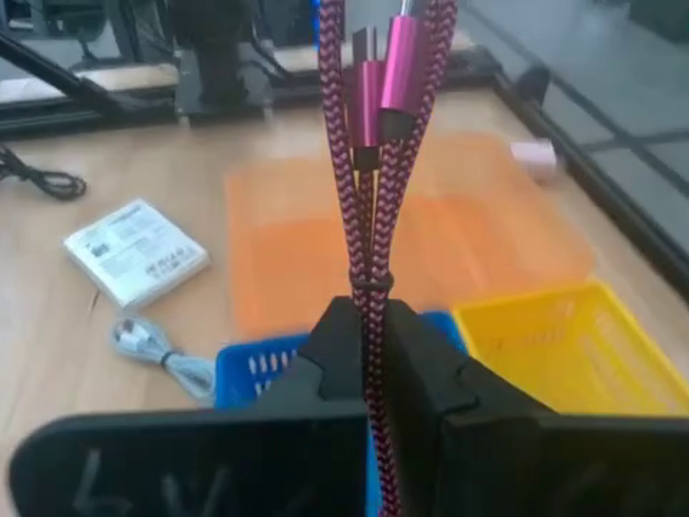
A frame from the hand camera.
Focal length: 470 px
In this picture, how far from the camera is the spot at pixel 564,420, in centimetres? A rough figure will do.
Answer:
Roughly 4cm.
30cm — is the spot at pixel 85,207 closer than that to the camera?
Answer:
No
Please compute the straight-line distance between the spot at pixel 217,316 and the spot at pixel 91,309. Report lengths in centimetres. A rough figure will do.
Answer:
11cm or so.
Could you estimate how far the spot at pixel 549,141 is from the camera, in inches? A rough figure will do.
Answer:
Estimated at 21in.
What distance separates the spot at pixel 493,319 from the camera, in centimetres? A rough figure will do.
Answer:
Depth: 32cm.
